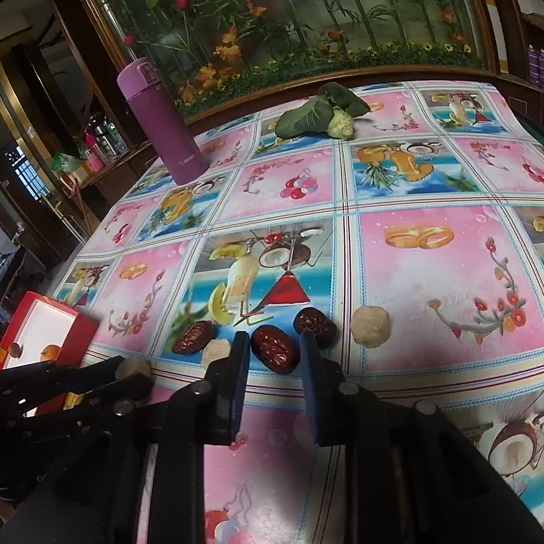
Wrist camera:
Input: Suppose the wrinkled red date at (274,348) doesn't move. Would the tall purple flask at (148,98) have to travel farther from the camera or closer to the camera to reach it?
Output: closer
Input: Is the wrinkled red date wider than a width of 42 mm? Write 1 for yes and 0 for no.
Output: 0
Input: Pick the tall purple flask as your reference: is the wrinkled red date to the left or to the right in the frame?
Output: right
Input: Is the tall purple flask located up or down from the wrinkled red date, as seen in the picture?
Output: up
